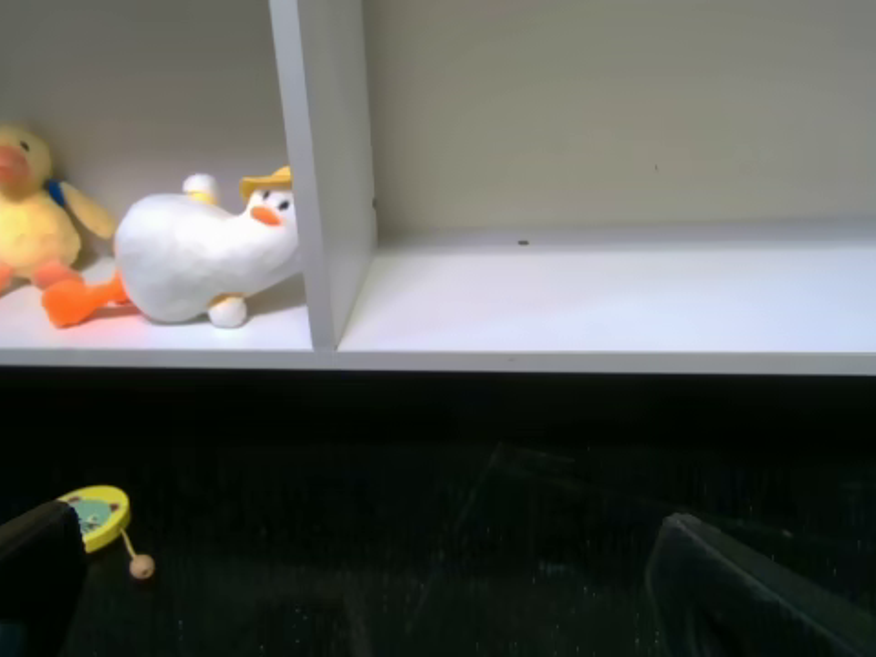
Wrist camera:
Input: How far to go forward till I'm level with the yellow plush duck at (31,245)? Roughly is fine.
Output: 32cm.
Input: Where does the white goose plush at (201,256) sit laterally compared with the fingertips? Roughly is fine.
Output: 10cm left.
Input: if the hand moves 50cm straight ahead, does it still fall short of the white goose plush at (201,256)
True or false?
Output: False.
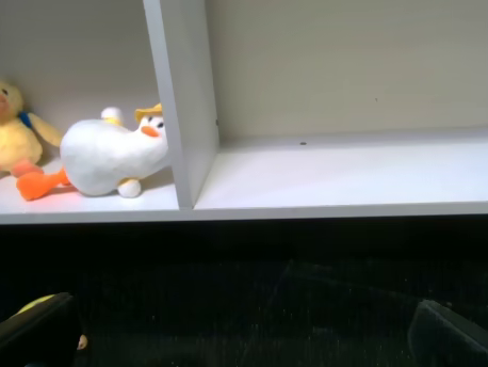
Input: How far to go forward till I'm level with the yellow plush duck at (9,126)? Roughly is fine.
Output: 32cm.
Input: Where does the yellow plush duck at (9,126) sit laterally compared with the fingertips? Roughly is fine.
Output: 29cm left.
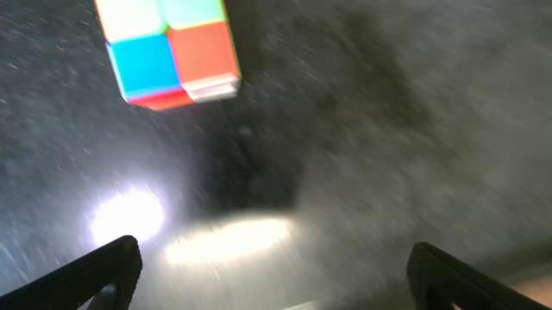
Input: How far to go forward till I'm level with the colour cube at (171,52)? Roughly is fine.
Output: 5cm.
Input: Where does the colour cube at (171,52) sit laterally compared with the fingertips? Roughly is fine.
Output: 5cm left.
